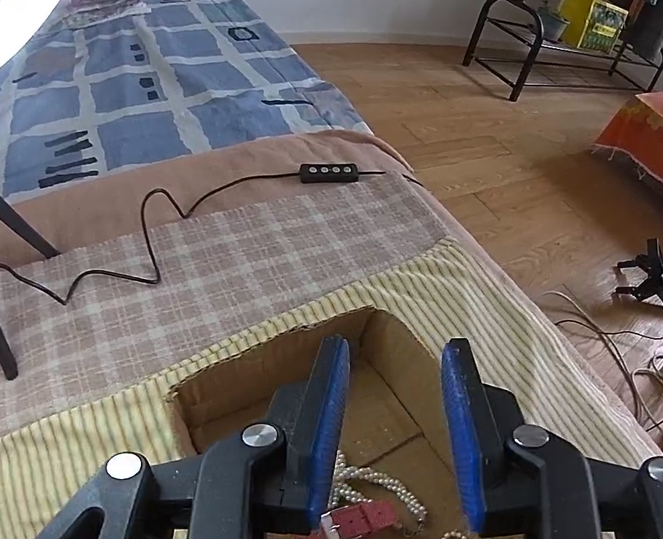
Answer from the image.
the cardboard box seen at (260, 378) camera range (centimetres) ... 30.5
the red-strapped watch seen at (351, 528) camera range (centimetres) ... 22.0
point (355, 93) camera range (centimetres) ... 137.8
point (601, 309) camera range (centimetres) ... 90.3
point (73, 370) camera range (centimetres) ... 31.0
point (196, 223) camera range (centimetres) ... 43.5
